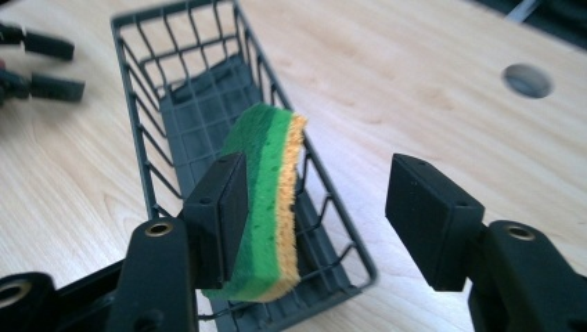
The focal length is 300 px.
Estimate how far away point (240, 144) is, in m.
0.16
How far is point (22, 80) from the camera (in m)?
0.26
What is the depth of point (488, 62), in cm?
33.4
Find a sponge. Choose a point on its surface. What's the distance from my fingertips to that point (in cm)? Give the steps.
Where the fingertips would meet: pixel (316, 183), depth ≈ 11.2 cm
Sponge: pixel (267, 172), depth ≈ 14.7 cm
Forward = object depth − fingertip depth = 14.7 − 11.2 = 3.5 cm
Right of the fingertips ≈ -2.1 cm
Down from the fingertips ≈ -0.3 cm
Straight-line distance = √(forward² + right² + down²) = √(3.5² + (-2.1)² + (-0.3)²) = 4.1 cm
